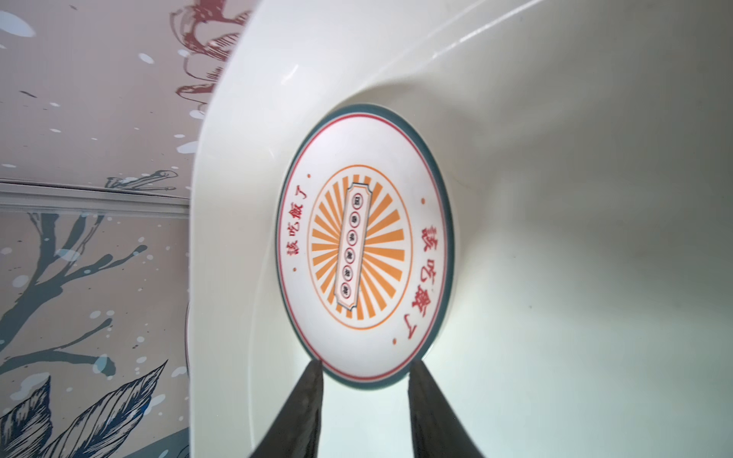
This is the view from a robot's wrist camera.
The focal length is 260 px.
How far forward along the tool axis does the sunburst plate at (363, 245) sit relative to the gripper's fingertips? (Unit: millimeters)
Around 91 mm.
